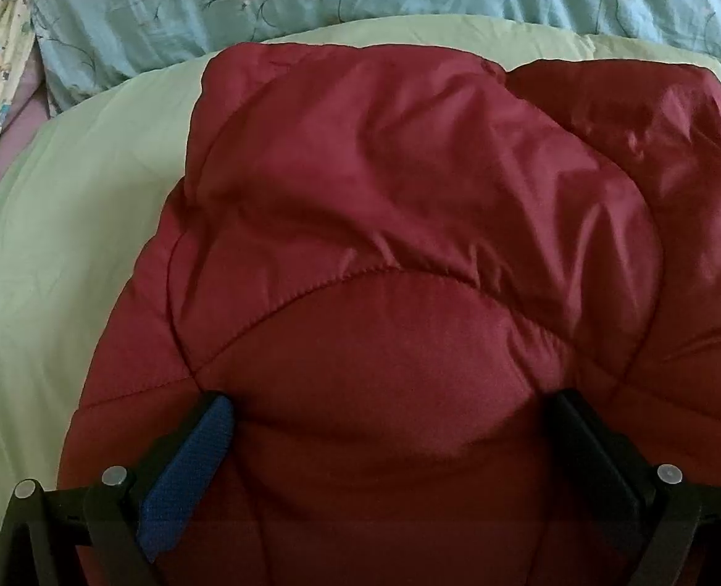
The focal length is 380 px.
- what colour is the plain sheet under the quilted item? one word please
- green
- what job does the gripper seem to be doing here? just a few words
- handling or folding a puffy quilted item
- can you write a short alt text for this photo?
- a two-fingered gripper reaches down onto a puffy red quilted item spread out on a bed.
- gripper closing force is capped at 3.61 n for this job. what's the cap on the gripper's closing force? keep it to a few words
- 3.61 n
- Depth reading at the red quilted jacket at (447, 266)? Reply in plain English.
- The photo places the red quilted jacket at (447, 266) at a depth of 11.8 centimeters.
